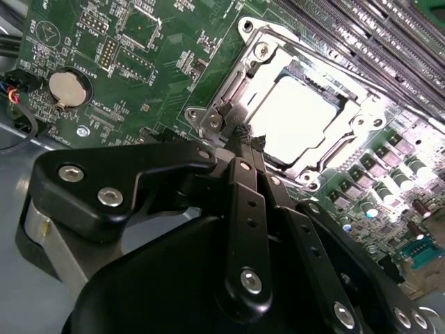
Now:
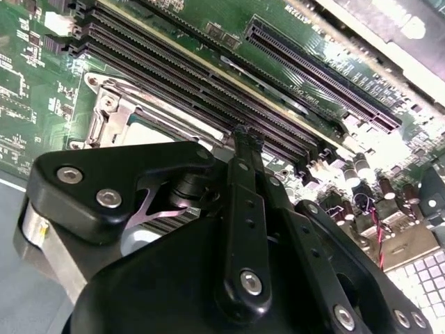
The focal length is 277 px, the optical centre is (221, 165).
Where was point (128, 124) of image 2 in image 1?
[275, 81]
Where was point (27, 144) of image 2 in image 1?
[129, 114]
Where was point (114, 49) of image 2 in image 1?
out of view
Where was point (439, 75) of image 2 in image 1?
out of view
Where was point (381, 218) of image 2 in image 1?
out of view
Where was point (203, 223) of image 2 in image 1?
on the gripper
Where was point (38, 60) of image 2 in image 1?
[188, 3]
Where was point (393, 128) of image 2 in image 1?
out of view
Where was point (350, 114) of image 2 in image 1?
out of view
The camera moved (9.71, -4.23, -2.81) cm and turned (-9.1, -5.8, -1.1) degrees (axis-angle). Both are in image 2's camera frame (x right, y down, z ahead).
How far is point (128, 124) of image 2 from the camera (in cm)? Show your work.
Match in image 1: (275, 81)
Lens distortion: small
Corrected for the turn = (275, 81) rotated by (9.1, 5.8, 1.1) degrees = (312, 28)
Shift in x = 312 - 128 = 184 px
Pixels from centre = 312 - 221 = 91 px
Depth = (focal length * move right - pixels from centre * move ahead) / shift = (277 * 9.71 - 91 * (-2.81)) / 184 = (2689.67 - (-255.71)) / 184 = 2945.38 / 184 = 16.0 cm
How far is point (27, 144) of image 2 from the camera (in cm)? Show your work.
Match in image 1: (129, 114)
Lens distortion: small
Corrected for the turn = (129, 114) rotated by (9.1, 5.8, 1.1) degrees = (157, 67)
Shift in x = 157 - 27 = 130 px
Pixels from centre = 157 - 221 = -64 px
Depth = (focal length * move right - pixels from centre * move ahead) / shift = (277 * 9.71 - (-64) * (-2.81)) / 130 = (2689.67 - 179.84) / 130 = 2509.83 / 130 = 19.3 cm
